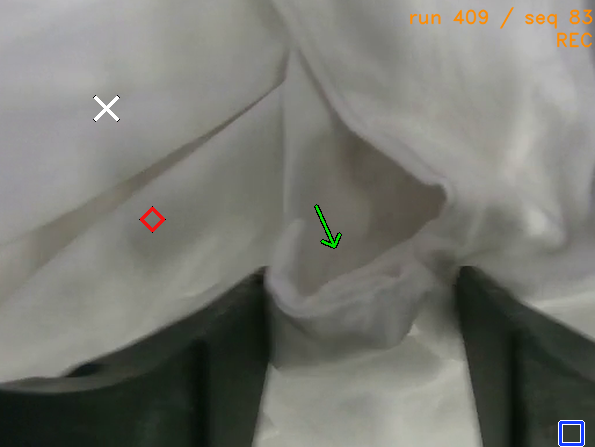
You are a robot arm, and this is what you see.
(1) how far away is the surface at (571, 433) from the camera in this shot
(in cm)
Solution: Roughly 5.9 centimetres from the viewpoint.
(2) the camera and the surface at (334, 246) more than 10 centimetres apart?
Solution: yes
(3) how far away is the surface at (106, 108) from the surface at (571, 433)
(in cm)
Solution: It's about 16.4 centimetres.
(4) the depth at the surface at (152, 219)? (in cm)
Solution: Roughly 16.4 centimetres.
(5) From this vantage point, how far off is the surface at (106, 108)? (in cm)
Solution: Around 17.3 centimetres.
